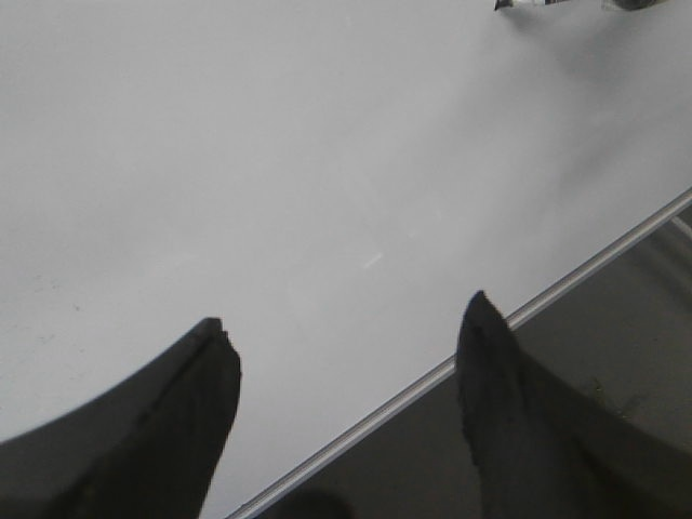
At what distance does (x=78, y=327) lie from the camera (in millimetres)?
324

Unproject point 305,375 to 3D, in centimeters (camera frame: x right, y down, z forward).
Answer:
(-3.2, 10.7, 40.6)

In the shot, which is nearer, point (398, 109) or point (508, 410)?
point (508, 410)

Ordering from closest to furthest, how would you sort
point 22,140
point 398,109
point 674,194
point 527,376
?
point 527,376, point 22,140, point 398,109, point 674,194

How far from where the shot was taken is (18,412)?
1.077ft

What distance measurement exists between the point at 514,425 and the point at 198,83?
26.8 centimetres

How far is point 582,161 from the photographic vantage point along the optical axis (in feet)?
1.443

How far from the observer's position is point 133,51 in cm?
28.4

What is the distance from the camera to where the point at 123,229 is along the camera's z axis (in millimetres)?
314

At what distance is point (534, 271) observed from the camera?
18.36 inches

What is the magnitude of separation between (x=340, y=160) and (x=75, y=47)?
16.4 centimetres

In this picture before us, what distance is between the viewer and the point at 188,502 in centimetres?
9.4

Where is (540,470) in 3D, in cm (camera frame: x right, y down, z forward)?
(2.9, 3.5, 7.9)

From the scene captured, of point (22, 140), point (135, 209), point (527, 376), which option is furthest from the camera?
point (135, 209)

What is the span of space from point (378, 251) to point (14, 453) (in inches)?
13.08

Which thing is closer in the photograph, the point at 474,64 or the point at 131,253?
the point at 131,253

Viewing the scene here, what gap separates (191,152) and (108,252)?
0.251 feet

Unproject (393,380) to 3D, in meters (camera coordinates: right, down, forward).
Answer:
(0.039, 0.121, 0.446)

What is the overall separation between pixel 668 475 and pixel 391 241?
33.0cm

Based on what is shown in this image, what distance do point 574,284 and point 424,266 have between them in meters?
0.165

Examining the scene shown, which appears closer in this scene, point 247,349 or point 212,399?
point 212,399

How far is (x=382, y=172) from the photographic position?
1.214ft

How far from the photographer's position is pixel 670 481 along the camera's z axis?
2.50 inches
